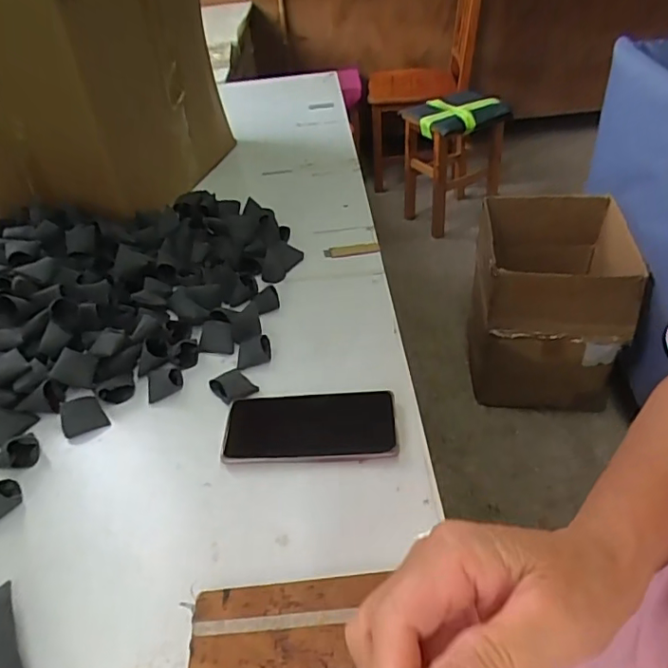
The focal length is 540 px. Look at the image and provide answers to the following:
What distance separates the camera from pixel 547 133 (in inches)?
101.11

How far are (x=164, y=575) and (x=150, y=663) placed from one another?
0.208 feet

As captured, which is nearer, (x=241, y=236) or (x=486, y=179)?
(x=241, y=236)

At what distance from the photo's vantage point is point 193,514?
462 mm

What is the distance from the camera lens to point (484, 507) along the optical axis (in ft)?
4.229

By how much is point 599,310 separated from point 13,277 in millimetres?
1175

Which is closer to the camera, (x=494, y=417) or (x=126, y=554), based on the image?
(x=126, y=554)

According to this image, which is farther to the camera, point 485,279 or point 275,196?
point 485,279

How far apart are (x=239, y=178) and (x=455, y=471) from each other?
0.876 meters

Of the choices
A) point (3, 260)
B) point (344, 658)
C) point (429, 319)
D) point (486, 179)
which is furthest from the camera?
point (486, 179)

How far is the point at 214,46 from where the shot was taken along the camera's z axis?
149.4 cm

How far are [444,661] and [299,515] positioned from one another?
11.46 inches

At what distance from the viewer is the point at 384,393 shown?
0.535m

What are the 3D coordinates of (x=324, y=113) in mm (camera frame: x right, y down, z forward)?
(-22, -482, 1178)

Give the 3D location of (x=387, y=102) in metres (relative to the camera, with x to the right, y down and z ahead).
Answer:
(0.218, -0.945, 2.195)

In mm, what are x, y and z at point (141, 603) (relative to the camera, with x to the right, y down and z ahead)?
(-146, 204, 409)

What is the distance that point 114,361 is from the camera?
582mm

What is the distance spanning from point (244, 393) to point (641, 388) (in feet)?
3.513

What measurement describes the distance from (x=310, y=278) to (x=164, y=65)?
0.408 meters

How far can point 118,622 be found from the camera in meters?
0.397

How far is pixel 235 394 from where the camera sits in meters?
0.549

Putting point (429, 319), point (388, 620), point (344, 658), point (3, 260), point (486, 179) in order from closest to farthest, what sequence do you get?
point (388, 620)
point (344, 658)
point (3, 260)
point (429, 319)
point (486, 179)

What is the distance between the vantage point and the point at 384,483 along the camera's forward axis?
47.1 cm
